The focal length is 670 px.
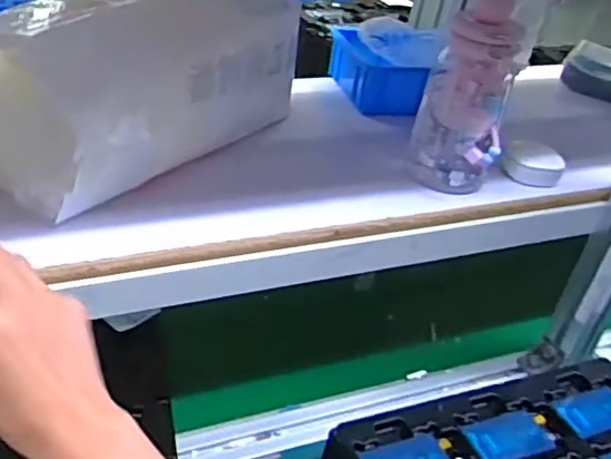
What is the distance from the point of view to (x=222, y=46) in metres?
0.596

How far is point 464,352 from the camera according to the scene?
0.814m

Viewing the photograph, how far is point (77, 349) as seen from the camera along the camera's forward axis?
0.393m

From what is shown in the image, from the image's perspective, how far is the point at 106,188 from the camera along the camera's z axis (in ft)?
1.773

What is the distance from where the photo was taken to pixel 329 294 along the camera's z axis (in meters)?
0.831

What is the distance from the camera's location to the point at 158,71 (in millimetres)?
540

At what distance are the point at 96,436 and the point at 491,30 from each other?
0.450 m

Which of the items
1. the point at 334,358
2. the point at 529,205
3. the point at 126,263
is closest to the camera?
the point at 126,263

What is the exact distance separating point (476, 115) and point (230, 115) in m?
0.225

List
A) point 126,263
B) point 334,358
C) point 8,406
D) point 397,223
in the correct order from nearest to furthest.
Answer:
point 8,406 < point 126,263 < point 397,223 < point 334,358

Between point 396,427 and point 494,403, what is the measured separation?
105 mm

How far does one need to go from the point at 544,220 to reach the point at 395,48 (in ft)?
0.832

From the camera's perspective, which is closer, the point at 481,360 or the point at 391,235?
the point at 391,235

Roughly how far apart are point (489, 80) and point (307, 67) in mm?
493

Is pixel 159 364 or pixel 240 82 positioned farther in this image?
pixel 159 364

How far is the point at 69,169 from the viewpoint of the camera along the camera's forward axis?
0.496 meters

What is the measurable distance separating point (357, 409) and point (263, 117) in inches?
12.56

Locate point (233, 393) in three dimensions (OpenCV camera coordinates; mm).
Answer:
(-84, 179, 771)

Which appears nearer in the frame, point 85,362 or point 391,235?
point 85,362

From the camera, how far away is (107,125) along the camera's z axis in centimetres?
51.3

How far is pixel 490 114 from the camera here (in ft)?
1.985

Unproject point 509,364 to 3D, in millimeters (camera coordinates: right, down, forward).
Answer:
(223, 147, 818)

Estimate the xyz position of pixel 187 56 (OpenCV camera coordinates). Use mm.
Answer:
(-103, -150, 562)
